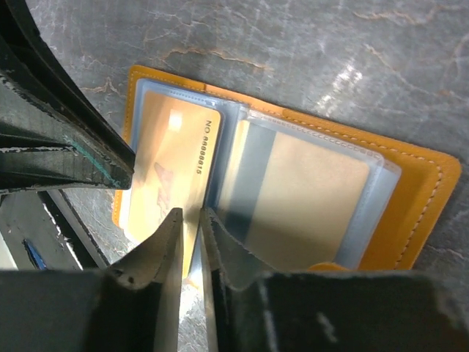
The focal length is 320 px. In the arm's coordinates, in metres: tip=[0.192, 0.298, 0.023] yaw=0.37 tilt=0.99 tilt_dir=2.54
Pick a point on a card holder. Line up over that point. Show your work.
Card holder: pixel (429, 170)
Where the gripper would land: (210, 208)
Gap right in the picture ≈ 0.088 m
Gap up in the picture ≈ 0.025 m
Picture right, in the arm's axes = (cos(yaw), sin(yaw)) = (cos(0.37), sin(0.37)) = (0.932, 0.362)
Picture up, in the arm's axes = (-sin(yaw), cos(yaw)) = (-0.362, 0.932)
Move = gap right × picture right + gap up × picture up = 0.088 × (0.932, 0.362) + 0.025 × (-0.362, 0.932) = (0.073, 0.055) m
Goal = tip + move = (0.192, 0.298) + (0.073, 0.055) = (0.265, 0.353) m
Distance to move = √(0.073² + 0.055²) = 0.091 m
Lined up already (within 0.02 m)? 0.091 ≥ 0.02, so no
